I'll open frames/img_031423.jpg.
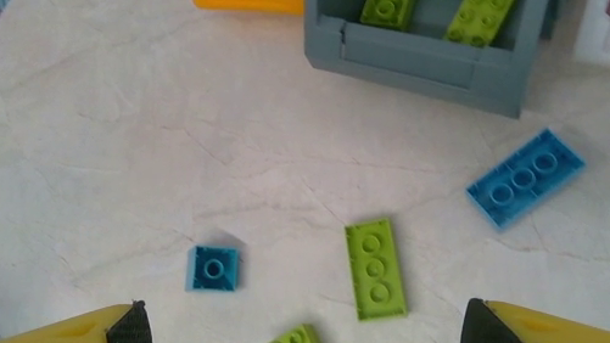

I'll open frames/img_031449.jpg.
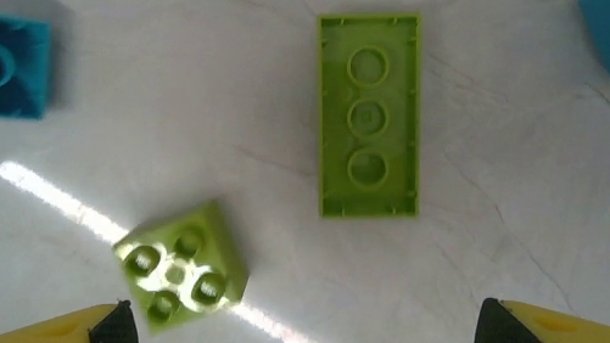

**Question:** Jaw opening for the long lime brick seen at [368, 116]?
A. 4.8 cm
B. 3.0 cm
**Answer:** B

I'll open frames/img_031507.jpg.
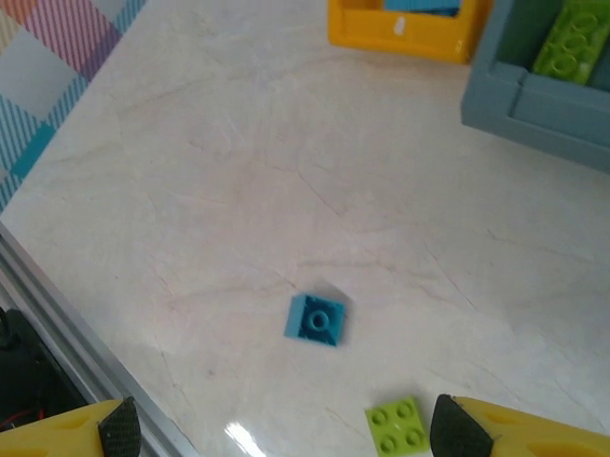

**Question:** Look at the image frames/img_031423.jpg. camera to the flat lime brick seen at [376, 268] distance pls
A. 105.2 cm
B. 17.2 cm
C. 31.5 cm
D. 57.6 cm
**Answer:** C

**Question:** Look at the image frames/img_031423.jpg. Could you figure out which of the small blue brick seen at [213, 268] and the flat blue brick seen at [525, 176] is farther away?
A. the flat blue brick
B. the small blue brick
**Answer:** B

